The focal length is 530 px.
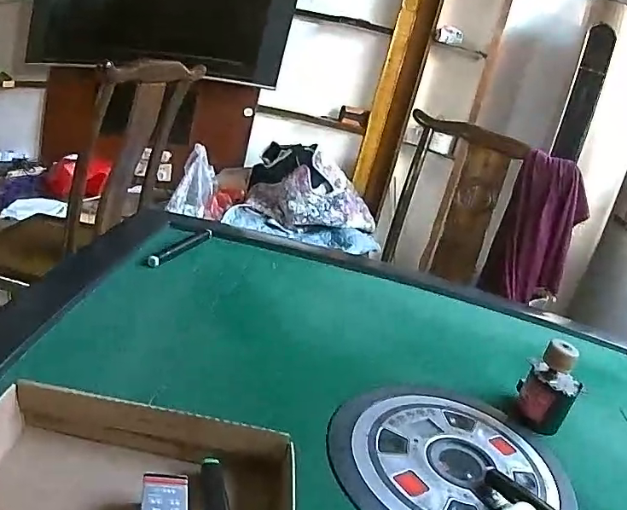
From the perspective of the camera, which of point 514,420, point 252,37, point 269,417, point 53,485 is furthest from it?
point 252,37

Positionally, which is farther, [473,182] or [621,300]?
[621,300]

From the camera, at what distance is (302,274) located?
0.714 m

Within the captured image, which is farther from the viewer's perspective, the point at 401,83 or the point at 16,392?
the point at 401,83

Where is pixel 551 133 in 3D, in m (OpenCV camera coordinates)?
(0.949, -0.544, 1.963)

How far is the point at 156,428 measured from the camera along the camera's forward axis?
1.061 feet

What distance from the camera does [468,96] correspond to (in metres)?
2.176

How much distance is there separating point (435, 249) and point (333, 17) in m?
1.288

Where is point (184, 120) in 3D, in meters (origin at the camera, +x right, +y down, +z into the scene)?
(-0.580, -0.638, 2.321)

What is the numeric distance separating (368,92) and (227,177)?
0.723 m

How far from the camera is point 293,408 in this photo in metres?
0.424

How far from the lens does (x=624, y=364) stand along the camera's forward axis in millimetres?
722

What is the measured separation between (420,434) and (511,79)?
6.764 ft

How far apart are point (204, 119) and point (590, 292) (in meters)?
1.862

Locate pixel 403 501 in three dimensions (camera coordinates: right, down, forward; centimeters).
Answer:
(6.6, 17.7, 34.5)

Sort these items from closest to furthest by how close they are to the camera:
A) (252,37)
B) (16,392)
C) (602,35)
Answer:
(16,392), (602,35), (252,37)

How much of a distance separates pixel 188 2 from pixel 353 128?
0.926 m

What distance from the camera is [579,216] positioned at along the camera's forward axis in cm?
129.3

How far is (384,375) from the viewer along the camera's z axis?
50.9cm

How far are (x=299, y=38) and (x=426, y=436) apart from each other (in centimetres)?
213.0

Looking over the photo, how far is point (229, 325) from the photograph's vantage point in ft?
1.756

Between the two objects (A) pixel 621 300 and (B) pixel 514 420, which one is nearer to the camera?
(B) pixel 514 420

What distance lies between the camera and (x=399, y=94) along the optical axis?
7.235 ft
